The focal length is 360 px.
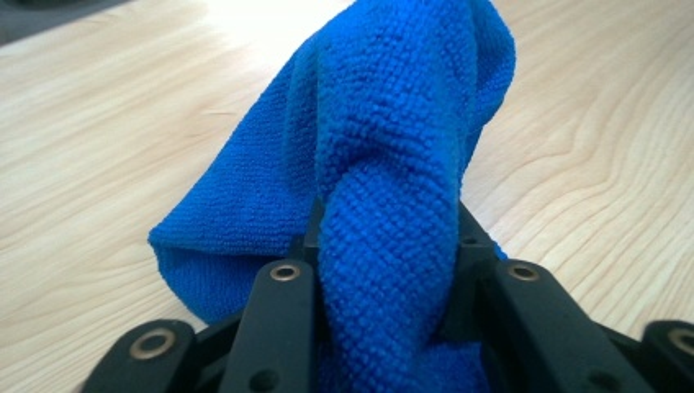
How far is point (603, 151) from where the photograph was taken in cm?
21.1

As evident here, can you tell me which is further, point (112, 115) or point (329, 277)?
point (112, 115)

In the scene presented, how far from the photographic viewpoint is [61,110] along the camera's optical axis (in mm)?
238

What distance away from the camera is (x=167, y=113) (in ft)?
0.770

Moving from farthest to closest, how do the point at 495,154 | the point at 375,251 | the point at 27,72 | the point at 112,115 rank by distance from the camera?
the point at 27,72
the point at 112,115
the point at 495,154
the point at 375,251

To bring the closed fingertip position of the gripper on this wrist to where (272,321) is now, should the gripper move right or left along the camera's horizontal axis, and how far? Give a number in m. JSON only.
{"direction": "left", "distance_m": 0.022}

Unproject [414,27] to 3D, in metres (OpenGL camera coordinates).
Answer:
(0.015, 0.038, -0.079)

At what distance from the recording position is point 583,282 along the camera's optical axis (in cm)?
16.7

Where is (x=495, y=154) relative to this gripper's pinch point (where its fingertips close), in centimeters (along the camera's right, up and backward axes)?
(7.8, 3.2, -9.7)

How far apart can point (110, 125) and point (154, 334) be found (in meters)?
0.220

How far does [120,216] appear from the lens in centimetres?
19.2

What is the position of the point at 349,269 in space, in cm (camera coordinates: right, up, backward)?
(0.0, -1.5, -7.4)

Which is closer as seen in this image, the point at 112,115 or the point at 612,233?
the point at 612,233

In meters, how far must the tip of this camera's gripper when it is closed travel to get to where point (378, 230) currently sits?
0.039

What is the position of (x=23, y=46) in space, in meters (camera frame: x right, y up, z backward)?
(-0.255, 0.118, -0.279)

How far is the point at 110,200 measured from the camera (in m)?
0.197

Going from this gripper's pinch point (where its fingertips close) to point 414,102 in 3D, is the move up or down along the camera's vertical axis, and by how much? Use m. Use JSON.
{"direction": "up", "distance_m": 0.028}

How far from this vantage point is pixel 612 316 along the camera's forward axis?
0.520ft

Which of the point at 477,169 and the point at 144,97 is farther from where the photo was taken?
the point at 144,97

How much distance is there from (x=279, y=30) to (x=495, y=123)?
183 millimetres

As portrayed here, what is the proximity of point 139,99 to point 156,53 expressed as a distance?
52 millimetres

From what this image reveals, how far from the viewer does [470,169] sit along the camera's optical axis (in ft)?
0.672

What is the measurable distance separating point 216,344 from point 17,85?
0.988 ft

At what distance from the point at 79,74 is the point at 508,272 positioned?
0.315 m

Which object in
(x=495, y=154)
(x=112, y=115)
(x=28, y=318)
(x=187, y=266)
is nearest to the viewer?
(x=187, y=266)

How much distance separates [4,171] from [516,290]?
0.278 meters

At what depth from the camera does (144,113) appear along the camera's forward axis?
23.5 centimetres
